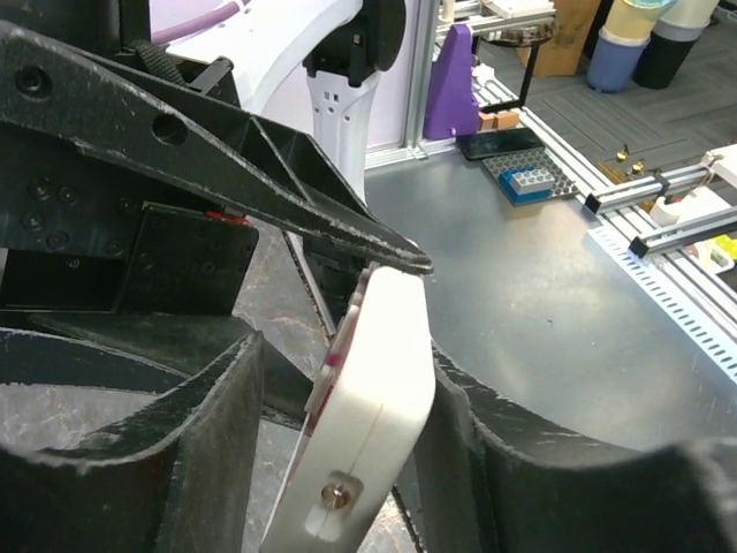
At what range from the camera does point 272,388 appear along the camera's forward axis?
0.158 meters

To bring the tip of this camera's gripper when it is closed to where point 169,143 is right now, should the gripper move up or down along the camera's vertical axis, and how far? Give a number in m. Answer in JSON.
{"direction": "up", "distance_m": 0.056}

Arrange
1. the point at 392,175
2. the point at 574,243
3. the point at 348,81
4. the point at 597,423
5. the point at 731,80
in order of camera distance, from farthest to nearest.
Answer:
the point at 731,80, the point at 392,175, the point at 574,243, the point at 597,423, the point at 348,81

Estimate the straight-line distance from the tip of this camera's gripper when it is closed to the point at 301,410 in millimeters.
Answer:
26

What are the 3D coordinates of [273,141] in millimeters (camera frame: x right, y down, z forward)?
(-34, -49, 177)

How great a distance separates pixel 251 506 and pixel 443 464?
50.8cm

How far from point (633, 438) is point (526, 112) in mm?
722

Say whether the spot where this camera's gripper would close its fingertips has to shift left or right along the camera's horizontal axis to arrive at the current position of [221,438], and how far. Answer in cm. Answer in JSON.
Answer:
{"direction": "left", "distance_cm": 1.8}

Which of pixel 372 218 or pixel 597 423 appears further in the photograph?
pixel 597 423

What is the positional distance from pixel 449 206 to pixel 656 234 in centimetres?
32.6

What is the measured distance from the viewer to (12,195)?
0.134m

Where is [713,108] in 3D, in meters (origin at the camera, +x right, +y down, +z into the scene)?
(1.767, -0.862, 2.628)

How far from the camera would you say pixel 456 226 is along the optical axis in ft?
2.751

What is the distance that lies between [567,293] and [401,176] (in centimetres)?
35.6

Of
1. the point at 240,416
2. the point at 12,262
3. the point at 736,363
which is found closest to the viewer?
the point at 240,416

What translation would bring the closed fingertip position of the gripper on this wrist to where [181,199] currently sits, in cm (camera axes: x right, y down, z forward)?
(-5.6, -4.7, 2.5)

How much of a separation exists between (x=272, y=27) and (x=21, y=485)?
338 mm

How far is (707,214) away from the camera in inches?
33.53

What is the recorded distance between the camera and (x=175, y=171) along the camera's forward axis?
0.133 m

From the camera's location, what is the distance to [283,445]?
58.0 centimetres

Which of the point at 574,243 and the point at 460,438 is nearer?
the point at 460,438

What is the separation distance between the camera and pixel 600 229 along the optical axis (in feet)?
2.765

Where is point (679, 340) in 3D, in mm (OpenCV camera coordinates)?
(428, 88, 703)

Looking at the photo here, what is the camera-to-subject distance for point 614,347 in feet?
2.270

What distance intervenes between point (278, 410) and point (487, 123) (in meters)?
0.965

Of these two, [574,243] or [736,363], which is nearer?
[736,363]

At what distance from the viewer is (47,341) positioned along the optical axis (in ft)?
0.465
